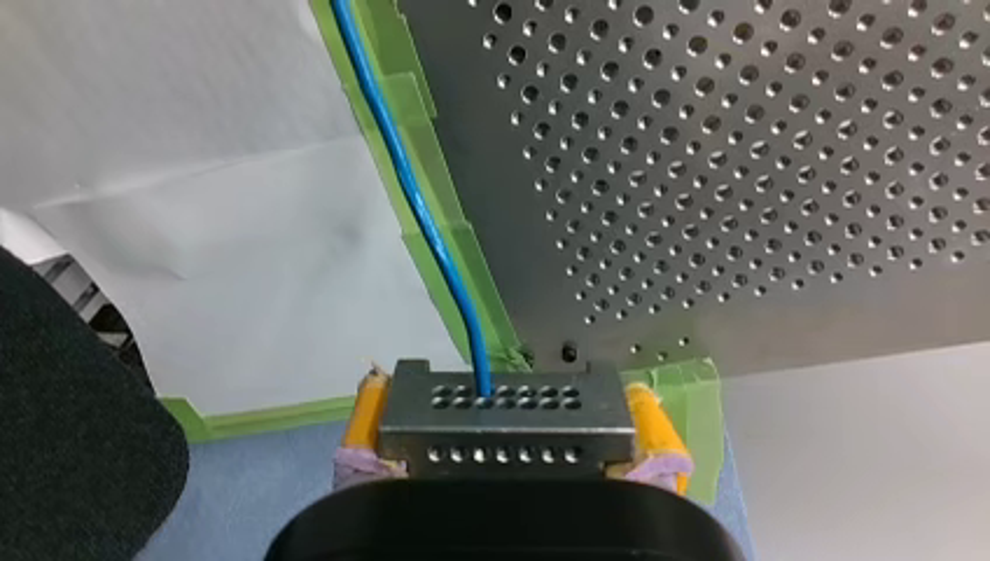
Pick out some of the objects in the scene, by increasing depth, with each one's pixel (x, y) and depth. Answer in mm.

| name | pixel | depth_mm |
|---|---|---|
| perforated metal panel | [746, 183] | 364 |
| white paper sheet | [96, 94] | 399 |
| white paper sheet | [274, 279] | 461 |
| black fabric object | [92, 463] | 524 |

